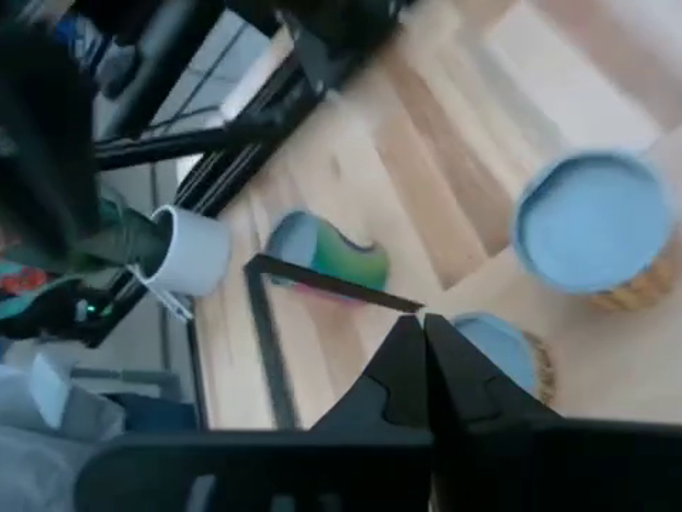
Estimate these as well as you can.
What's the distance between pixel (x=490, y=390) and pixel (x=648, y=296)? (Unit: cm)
18.0 centimeters
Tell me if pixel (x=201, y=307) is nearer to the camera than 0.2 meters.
no
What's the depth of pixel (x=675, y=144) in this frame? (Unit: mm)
223 millimeters
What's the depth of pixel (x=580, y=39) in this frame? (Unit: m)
0.321 meters
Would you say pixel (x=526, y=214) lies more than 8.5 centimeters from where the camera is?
yes
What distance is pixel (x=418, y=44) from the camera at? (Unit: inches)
17.2 inches
